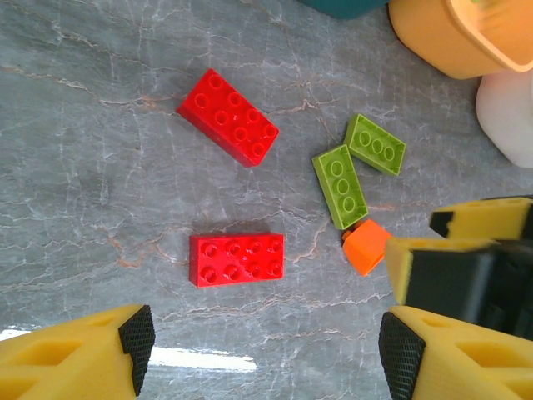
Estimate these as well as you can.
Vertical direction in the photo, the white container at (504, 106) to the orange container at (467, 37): up.
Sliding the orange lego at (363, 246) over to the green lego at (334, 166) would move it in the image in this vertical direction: up.
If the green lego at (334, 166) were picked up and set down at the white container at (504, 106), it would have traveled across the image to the right.
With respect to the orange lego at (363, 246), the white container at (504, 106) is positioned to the right in the frame.
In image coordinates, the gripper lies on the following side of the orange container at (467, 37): left.
